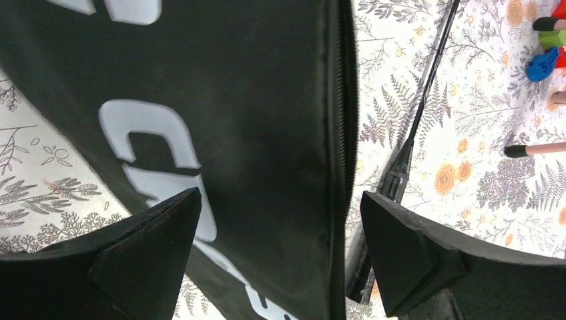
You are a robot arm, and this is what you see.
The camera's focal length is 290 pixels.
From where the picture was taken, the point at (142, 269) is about 91 mm away.
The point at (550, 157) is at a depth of 504 mm.
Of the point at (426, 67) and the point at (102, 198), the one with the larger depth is the point at (426, 67).
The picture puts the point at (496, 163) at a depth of 442 mm.
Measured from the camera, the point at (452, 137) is 392 mm away.
